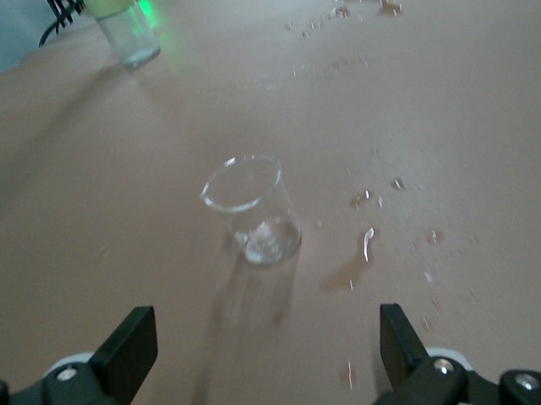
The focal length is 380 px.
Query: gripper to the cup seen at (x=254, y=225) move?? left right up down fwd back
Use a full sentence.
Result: Relative to the gripper's fingertips, the cup seen at (x=254, y=225) is positioned 1.4 cm left, 1.6 cm up and 8.0 cm forward.
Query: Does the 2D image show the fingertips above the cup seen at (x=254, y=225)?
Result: No.
